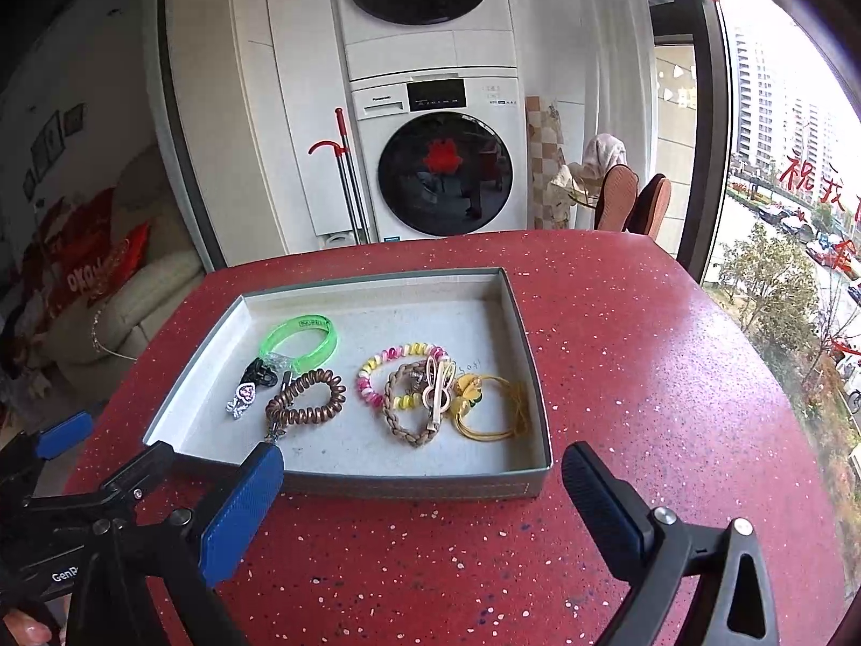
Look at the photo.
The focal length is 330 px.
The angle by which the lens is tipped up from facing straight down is 53 deg.
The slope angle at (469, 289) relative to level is 79 deg.
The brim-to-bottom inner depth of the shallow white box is 3 cm.
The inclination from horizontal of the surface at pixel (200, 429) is 1 deg.
